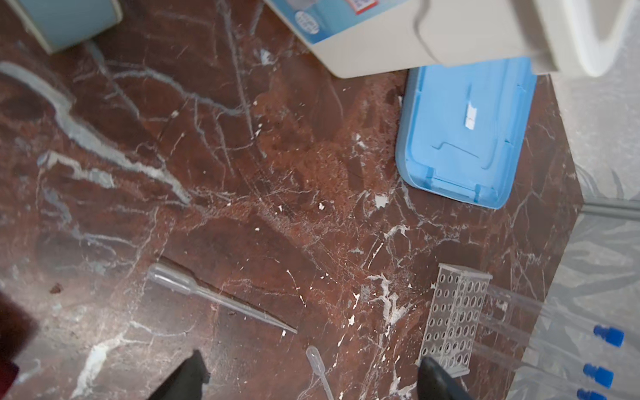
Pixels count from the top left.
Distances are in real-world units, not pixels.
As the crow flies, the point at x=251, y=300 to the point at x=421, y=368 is 177 millimetres.
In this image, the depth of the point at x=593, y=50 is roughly 123 millimetres.
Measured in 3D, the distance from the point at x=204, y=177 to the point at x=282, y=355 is 168 millimetres.
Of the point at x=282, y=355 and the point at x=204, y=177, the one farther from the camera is the point at x=282, y=355.
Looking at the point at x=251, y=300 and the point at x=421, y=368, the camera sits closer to the point at x=421, y=368.
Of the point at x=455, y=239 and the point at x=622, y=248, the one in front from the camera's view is the point at x=455, y=239.
